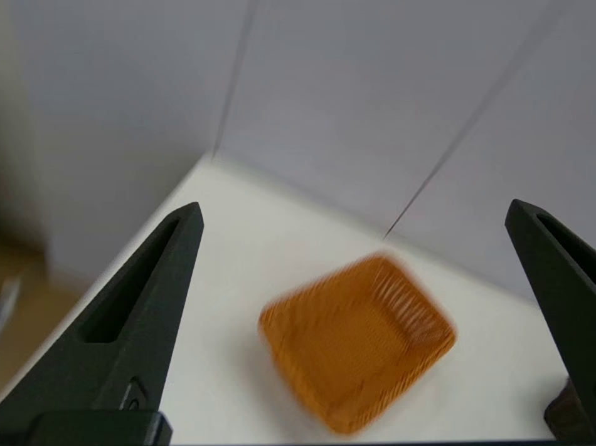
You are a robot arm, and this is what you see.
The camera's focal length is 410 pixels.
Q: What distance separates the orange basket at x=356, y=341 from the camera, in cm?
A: 67.7 centimetres
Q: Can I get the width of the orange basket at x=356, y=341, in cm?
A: 20.3 centimetres
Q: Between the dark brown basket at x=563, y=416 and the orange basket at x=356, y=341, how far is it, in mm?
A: 385 millimetres
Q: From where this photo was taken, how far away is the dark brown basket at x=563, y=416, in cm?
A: 69.5 centimetres
